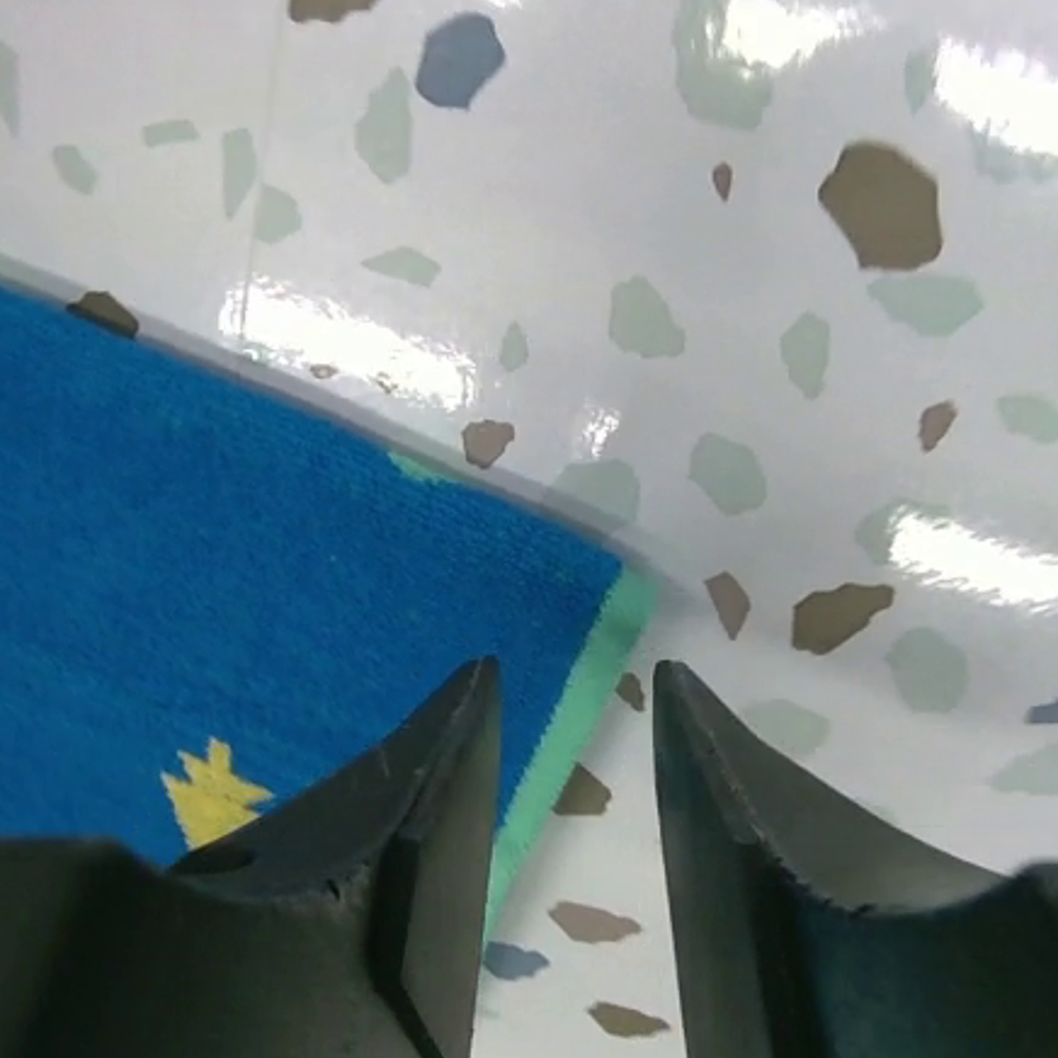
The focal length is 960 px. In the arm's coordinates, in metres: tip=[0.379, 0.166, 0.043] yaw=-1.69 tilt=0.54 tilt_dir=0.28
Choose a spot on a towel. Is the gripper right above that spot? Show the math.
Towel: at (112, 595)
Spot straight below the gripper: (616, 596)
Gap right in the image ≈ -0.110 m
Gap up in the image ≈ -0.010 m
Image right, in the arm's axes = (cos(yaw), sin(yaw)) = (cos(-1.69), sin(-1.69)) = (-0.119, -0.993)
Image up, in the arm's axes = (-sin(yaw), cos(yaw)) = (0.993, -0.119)
Move = gap right × image right + gap up × image up = -0.110 × (-0.119, -0.993) + (-0.010) × (0.993, -0.119) = (0.003, 0.110) m
Goal = tip + move = (0.379, 0.166) + (0.003, 0.110) = (0.382, 0.276) m
Distance to move = √(0.003² + 0.110²) = 0.110 m
Lined up (within 0.02 m)? 0.110 ≥ 0.02, so no
